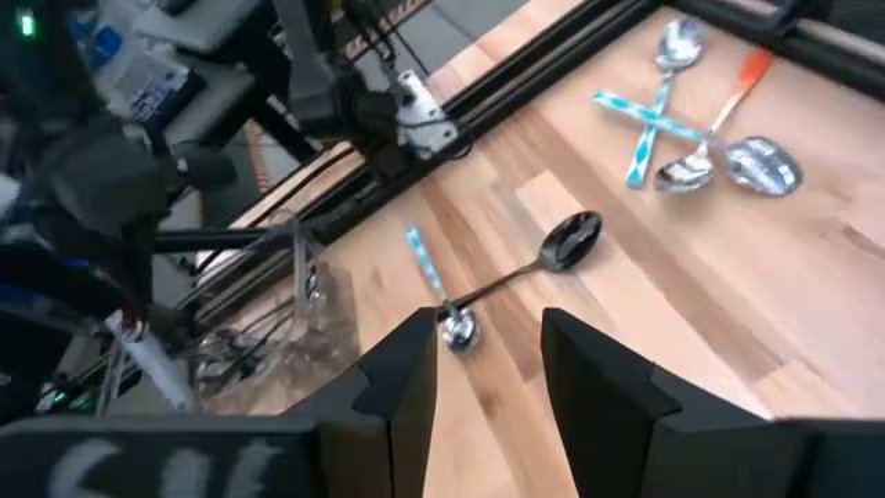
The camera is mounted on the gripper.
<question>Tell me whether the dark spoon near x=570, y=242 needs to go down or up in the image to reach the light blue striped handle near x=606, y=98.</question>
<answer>up</answer>
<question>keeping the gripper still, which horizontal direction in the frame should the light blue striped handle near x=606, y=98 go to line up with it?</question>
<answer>left</answer>
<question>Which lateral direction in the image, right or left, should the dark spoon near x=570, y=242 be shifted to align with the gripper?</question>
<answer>left</answer>
